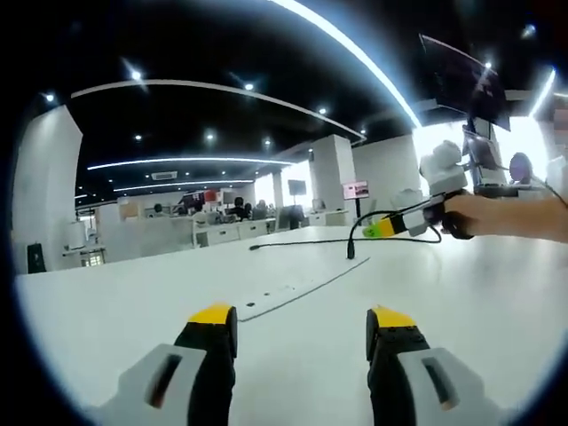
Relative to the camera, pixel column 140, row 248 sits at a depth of 63.5 centimetres.
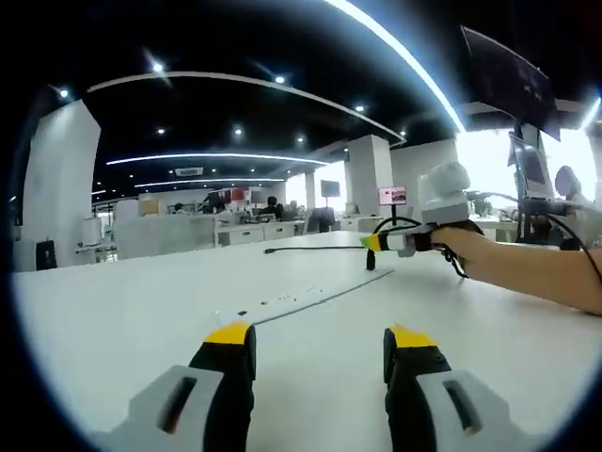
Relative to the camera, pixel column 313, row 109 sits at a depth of 324.1 centimetres.
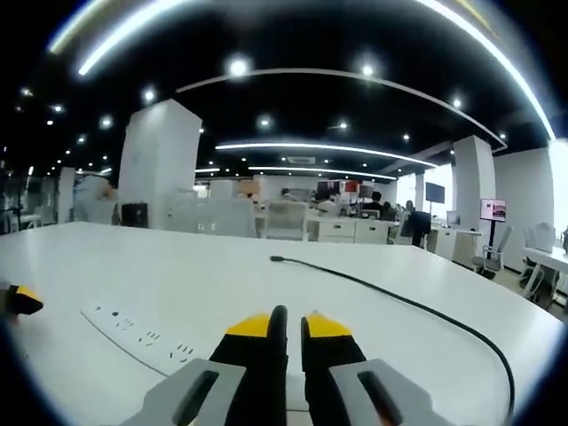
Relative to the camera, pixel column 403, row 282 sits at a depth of 31.8 centimetres.
